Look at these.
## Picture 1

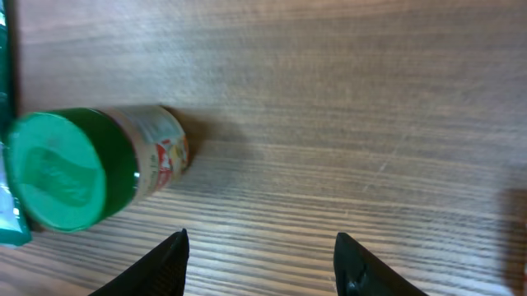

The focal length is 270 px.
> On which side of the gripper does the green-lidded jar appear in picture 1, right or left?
left
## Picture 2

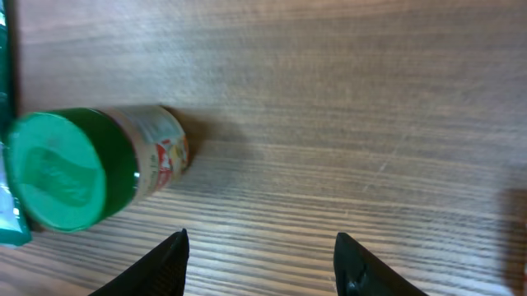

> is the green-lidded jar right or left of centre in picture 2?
left
